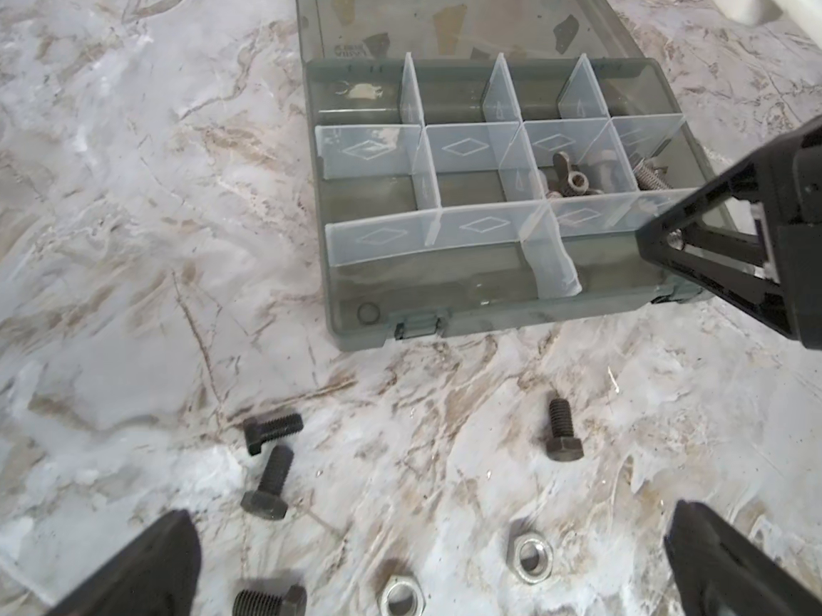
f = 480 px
Query: If detections are sorted by top-left-origin y in descending order, which comes first, the matte black bolt at (562, 446) or the black screw at (267, 612)?
Result: The black screw
Query: A pointer held at the matte black bolt at (562, 446) should indicate the black screw at (267, 612). Which way in the image does it aim horizontally, right or left?
Result: Left
Query: Sweeping sideways from the photo's centre, which direction gets you to the matte black bolt at (562, 446) before you hit the edge, left or right?
Result: Right
